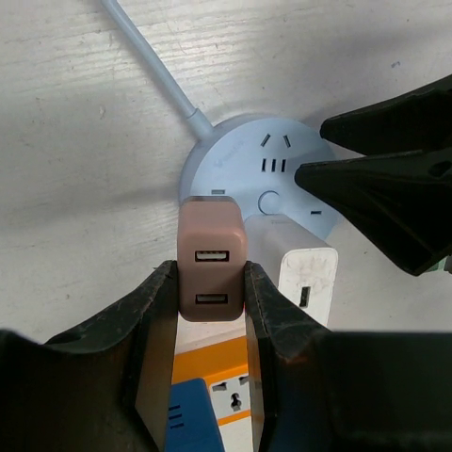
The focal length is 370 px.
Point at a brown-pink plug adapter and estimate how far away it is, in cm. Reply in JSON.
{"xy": [211, 235], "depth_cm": 13.3}
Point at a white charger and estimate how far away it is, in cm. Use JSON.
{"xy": [297, 259], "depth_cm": 17.6}
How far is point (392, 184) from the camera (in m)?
0.166
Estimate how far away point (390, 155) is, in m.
0.163
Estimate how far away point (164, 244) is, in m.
0.246
